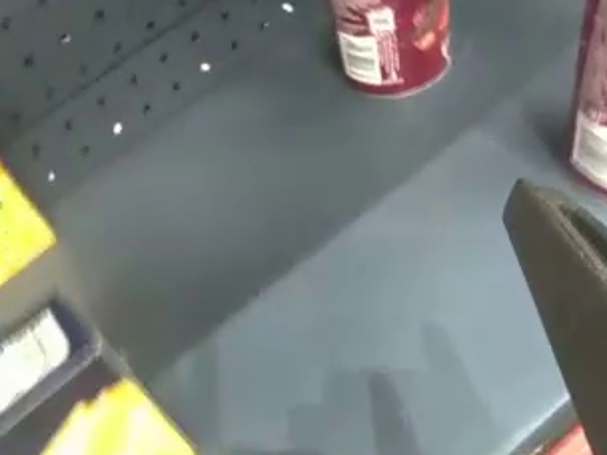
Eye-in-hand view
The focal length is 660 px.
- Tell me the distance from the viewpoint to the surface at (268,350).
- The surface at (268,350) sits about 30.0 centimetres away.
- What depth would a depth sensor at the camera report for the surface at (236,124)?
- 39.4 centimetres from the camera.
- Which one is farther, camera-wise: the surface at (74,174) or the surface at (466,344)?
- The surface at (74,174) is further.
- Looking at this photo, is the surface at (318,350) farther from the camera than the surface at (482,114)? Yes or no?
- No.
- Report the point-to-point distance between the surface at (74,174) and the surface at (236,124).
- My estimate is 10.2 centimetres.
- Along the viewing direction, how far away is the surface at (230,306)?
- About 31.7 centimetres from the camera.
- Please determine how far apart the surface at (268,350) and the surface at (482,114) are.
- The distance is about 17.8 centimetres.
